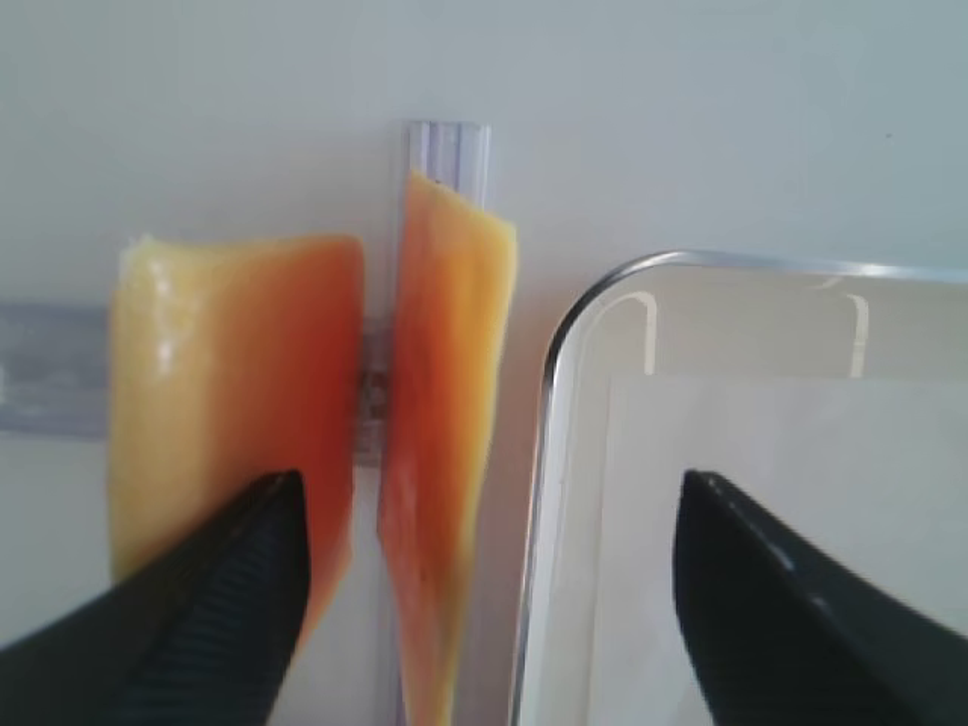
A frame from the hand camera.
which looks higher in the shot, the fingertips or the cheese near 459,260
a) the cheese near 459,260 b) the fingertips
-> a) the cheese near 459,260
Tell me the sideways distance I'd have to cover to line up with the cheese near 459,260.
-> 5 millimetres left.
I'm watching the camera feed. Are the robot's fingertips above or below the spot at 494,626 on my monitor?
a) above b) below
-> a) above
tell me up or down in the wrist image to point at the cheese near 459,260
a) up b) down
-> a) up
